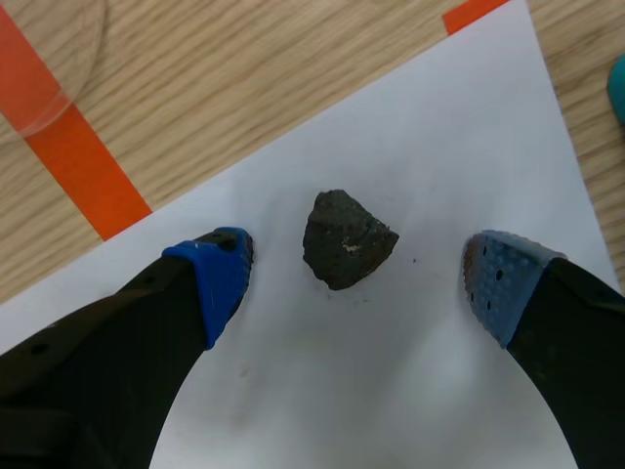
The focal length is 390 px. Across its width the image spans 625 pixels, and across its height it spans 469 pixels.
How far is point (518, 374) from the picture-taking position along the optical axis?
13.1 cm

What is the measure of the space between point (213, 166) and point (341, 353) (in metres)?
0.073

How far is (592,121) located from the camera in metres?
0.102

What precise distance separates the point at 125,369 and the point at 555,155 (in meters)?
0.118

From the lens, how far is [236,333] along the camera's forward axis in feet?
0.425

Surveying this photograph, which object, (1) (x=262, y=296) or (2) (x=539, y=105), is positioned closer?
(2) (x=539, y=105)

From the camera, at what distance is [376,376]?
0.133 meters

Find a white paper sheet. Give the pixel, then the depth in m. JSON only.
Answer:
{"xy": [439, 148], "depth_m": 0.106}

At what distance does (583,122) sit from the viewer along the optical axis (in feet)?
0.335

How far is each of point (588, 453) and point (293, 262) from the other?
0.280ft

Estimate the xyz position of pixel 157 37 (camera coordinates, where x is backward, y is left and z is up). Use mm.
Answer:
(-99, 41, 53)

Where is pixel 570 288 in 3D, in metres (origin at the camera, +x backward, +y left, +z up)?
(-0.080, -0.053, -0.010)

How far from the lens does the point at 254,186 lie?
0.112 m

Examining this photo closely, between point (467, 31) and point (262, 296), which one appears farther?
point (262, 296)

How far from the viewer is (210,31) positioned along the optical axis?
0.098m

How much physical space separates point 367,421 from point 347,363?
0.088 ft

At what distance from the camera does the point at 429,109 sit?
0.103 meters

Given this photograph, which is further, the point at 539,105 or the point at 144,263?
the point at 144,263
